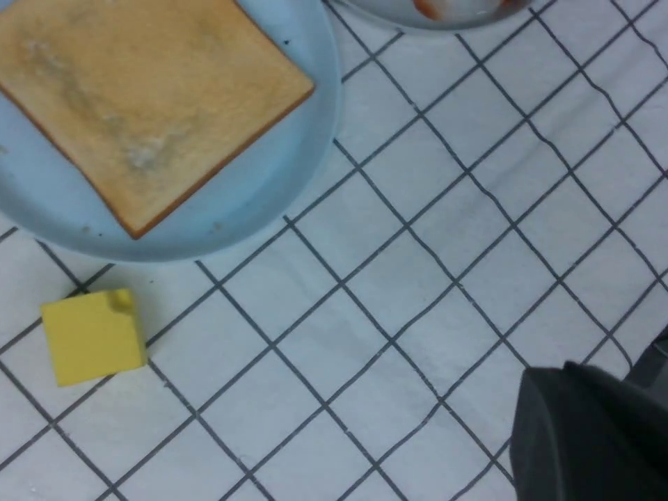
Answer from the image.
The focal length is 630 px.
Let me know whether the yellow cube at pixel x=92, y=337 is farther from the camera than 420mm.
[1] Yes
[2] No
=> 2
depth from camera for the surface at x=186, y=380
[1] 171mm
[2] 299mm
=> 2
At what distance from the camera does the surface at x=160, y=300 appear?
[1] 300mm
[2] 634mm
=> 1
